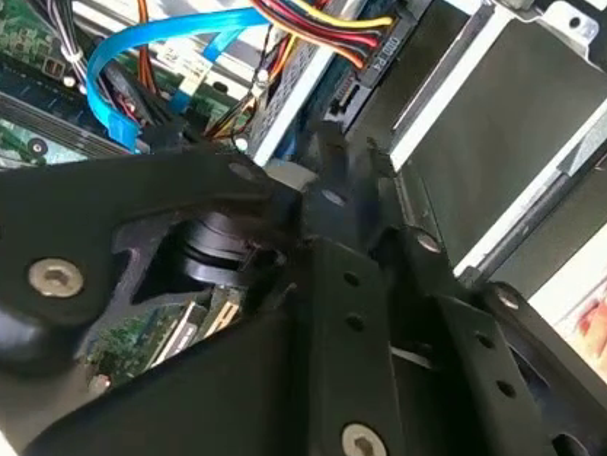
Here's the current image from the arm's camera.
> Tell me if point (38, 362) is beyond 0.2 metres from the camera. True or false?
False.
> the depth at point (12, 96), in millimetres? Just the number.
294
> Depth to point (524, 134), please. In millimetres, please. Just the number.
238
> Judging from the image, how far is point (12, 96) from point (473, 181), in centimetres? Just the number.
23.5
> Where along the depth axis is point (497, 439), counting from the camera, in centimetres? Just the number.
7.4
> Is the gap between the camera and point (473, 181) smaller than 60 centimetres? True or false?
True.
